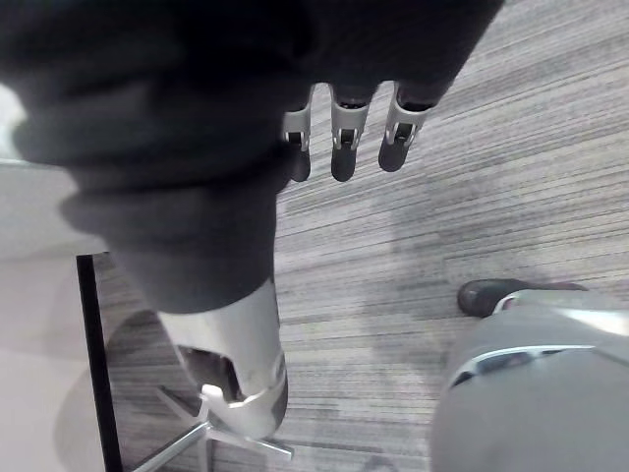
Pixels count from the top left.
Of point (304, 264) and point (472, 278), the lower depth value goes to point (472, 278).
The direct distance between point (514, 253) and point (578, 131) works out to 21.6 cm.
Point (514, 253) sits 50.6 cm from the camera.
